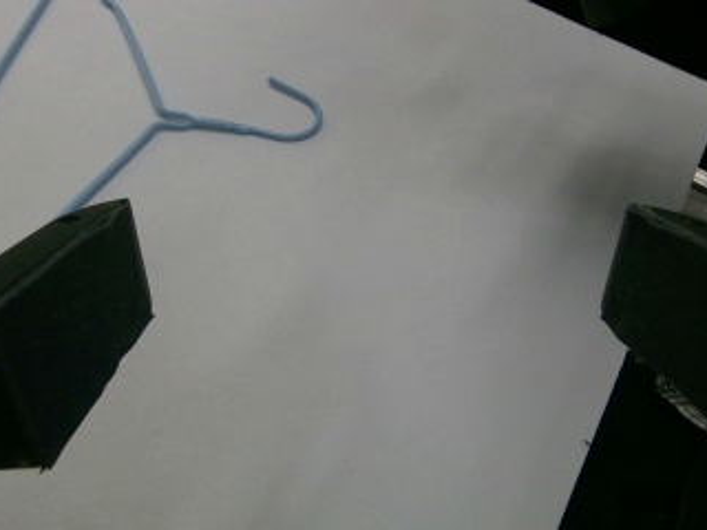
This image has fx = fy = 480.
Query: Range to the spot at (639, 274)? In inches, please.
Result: 3.3 inches
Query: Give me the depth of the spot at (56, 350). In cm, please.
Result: 6.6 centimetres
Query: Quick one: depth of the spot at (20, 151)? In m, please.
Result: 0.258 metres
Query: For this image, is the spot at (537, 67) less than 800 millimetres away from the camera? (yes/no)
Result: Yes
